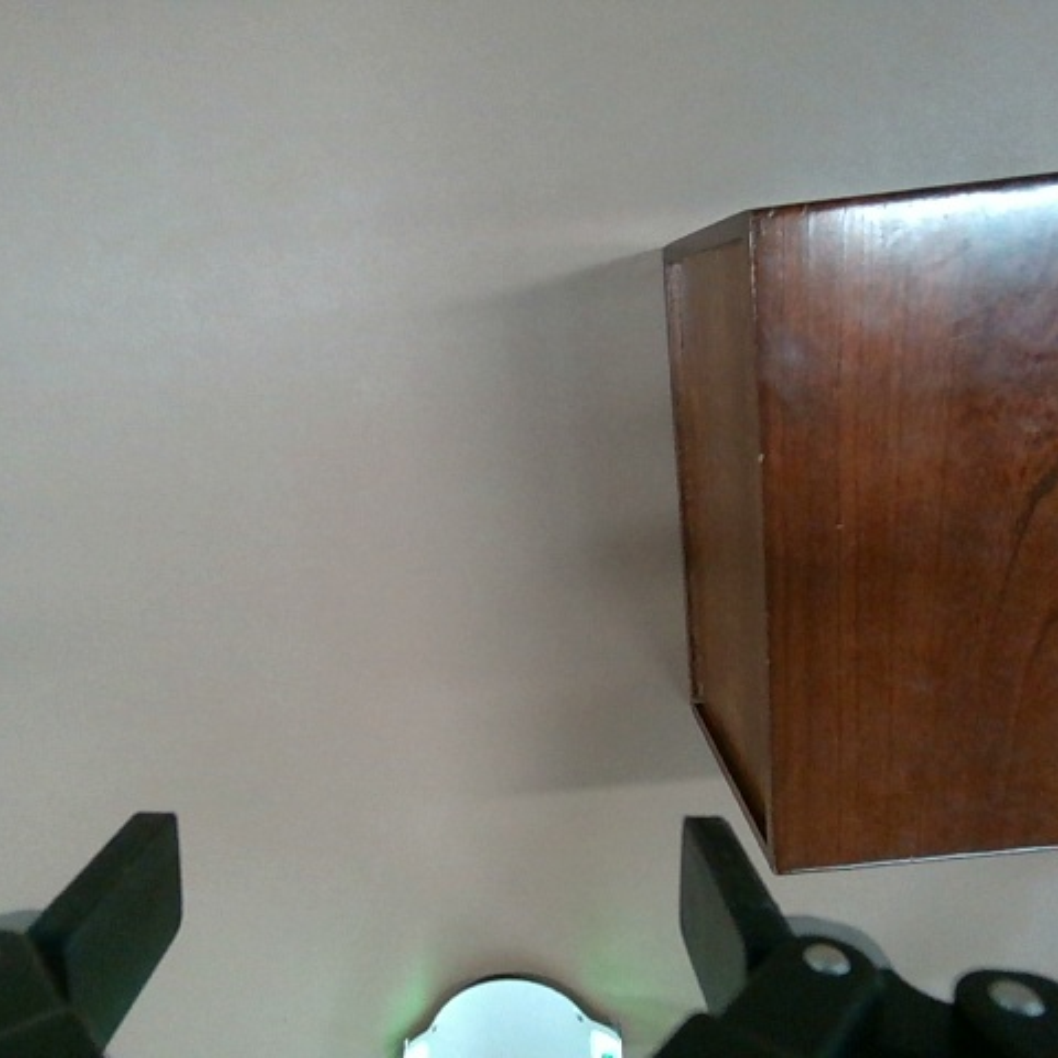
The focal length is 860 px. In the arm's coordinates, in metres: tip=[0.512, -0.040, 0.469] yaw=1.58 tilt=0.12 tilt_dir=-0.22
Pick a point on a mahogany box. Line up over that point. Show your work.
Mahogany box: pixel (929, 380)
Going straight down, the gripper lands at: (486, 488)
Gap right in the image ≈ 0.215 m
Gap up in the image ≈ 0.080 m
Image right, in the arm's axes = (cos(yaw), sin(yaw)) = (cos(1.58), sin(1.58)) = (-0.009, 1.000)
Image up, in the arm's axes = (-sin(yaw), cos(yaw)) = (-1.000, -0.009)
Move = gap right × image right + gap up × image up = 0.215 × (-0.009, 1.000) + 0.080 × (-1.000, -0.009) = (-0.082, 0.214) m
New position = tip + move = (0.512, -0.040) + (-0.082, 0.214) = (0.430, 0.174) m
Length of the move = √((-0.082)² + 0.214²) = 0.229 m
Lined up already (within 0.02 m)? 0.229 ≥ 0.02, so no
